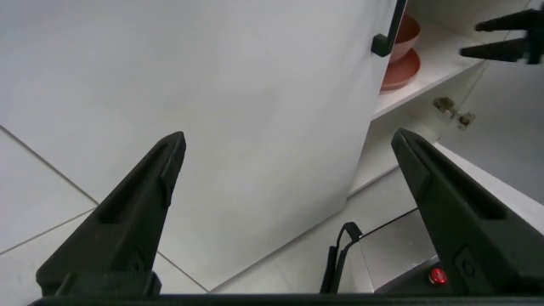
Estimate the camera's range to the closed door at (x=254, y=101). Give it in inches. A rough figure will do.

11

How far off is the closed door at (x=254, y=101) from the surface at (x=215, y=153) (inches)? A rough figure will do.

3

Which is farther from the spot the photo was taken from, the surface at (x=337, y=31) or the surface at (x=66, y=195)?

surface at (x=337, y=31)

From where this photo was taken, how far away is the surface at (x=391, y=161) (inches)? A rough figure will do.

30

quick q: the surface at (x=187, y=241) under 20 inches from the cam? (yes/no)

yes

How far is the surface at (x=391, y=161) to the surface at (x=187, y=241) (inches)? A rough figure will do.

24

how far away is the surface at (x=66, y=195) from the surface at (x=337, y=31)
Give it in inches. A rough figure will do.

12

